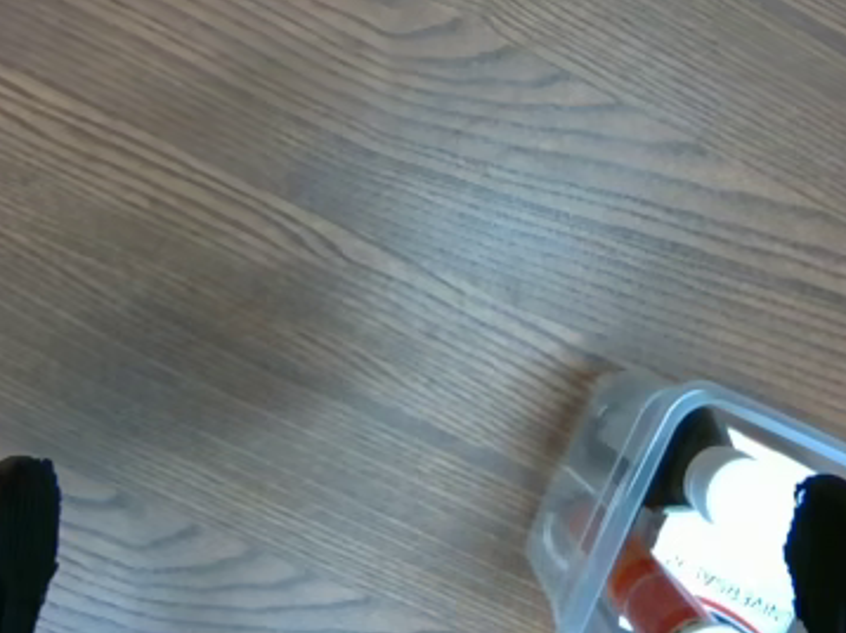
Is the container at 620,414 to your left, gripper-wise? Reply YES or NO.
NO.
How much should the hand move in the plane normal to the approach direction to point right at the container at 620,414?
It's 10.3 centimeters right and 18.8 centimeters down.
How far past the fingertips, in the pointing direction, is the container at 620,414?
Roughly 24.5 centimeters ahead of the tips.
